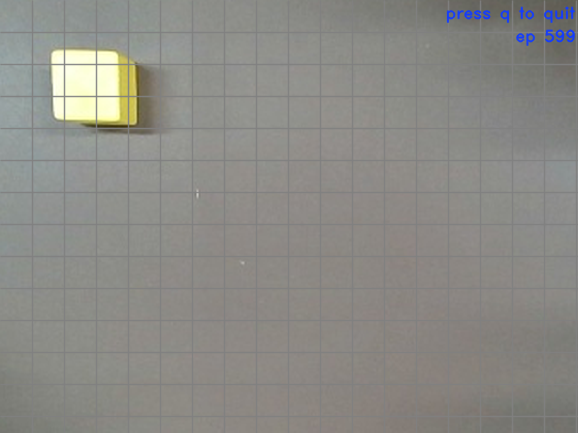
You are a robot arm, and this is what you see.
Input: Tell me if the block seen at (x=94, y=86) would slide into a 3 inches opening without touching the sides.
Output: yes
